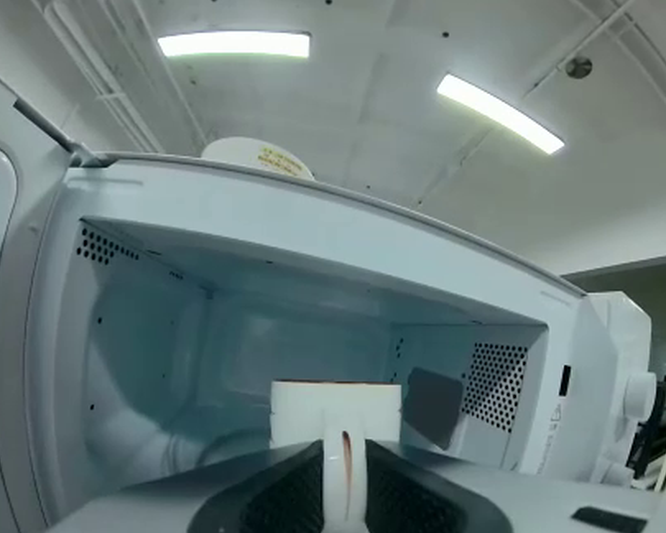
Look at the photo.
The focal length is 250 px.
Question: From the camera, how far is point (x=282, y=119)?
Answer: 3532 millimetres

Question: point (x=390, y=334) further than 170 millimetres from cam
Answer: yes

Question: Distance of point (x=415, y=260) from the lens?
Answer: 118 millimetres

